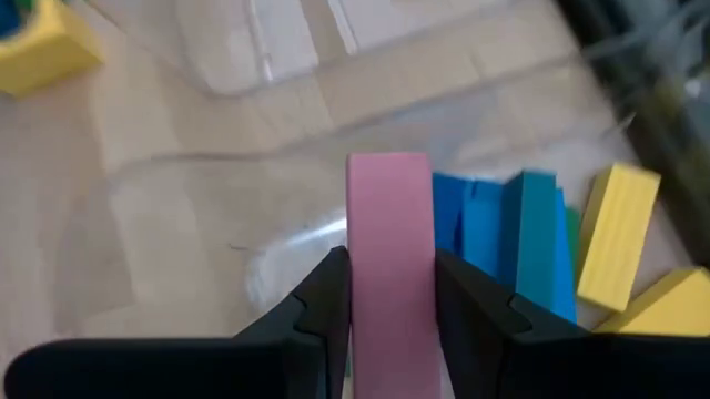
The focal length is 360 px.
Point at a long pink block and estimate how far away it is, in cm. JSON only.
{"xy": [391, 212], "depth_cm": 9.7}
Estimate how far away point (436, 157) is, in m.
0.209
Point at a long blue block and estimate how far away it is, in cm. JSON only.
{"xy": [528, 221], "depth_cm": 14.3}
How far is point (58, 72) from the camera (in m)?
0.227
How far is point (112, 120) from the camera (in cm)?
22.3
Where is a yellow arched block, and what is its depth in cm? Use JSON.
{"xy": [50, 50], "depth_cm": 21.2}
